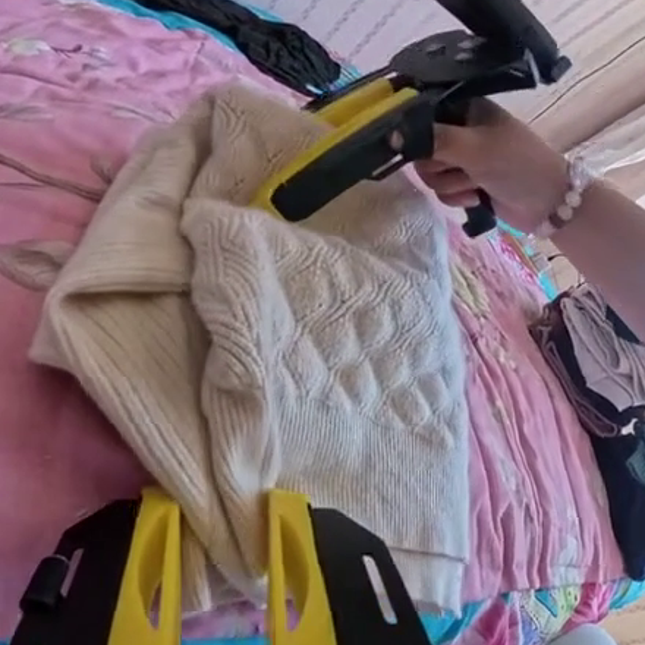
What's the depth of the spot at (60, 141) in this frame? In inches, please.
11.1 inches.
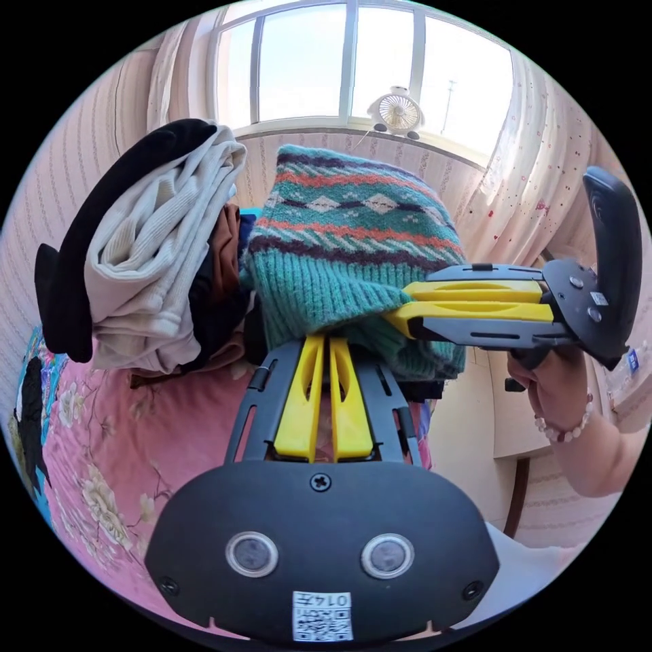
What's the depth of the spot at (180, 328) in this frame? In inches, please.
7.2 inches.
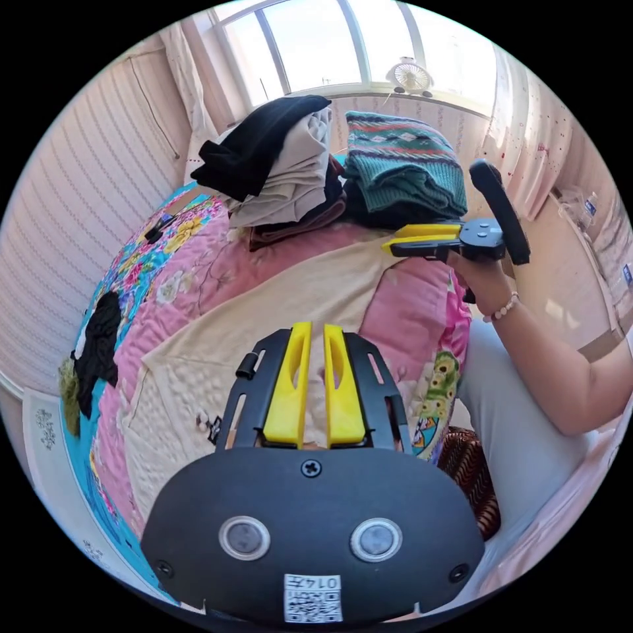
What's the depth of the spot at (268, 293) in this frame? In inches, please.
17.2 inches.
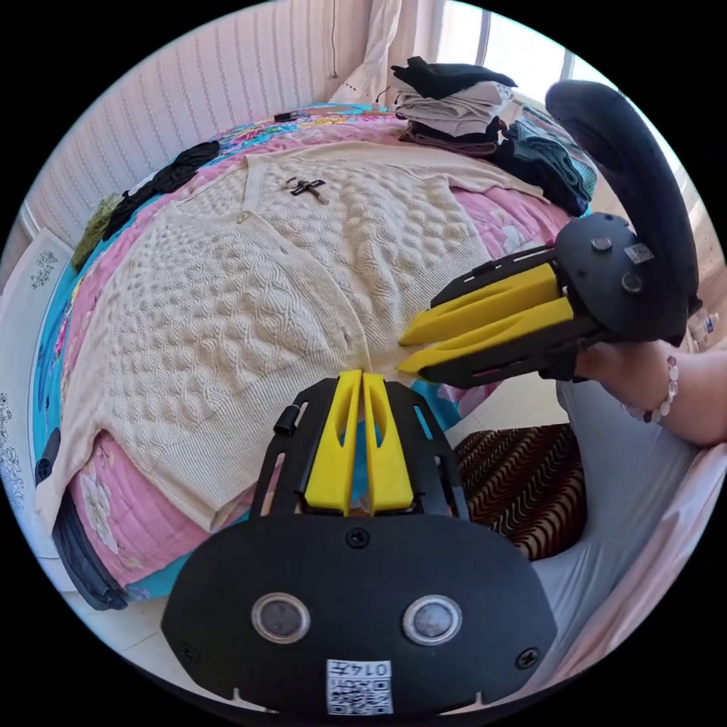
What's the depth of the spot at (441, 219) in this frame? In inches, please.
9.6 inches.
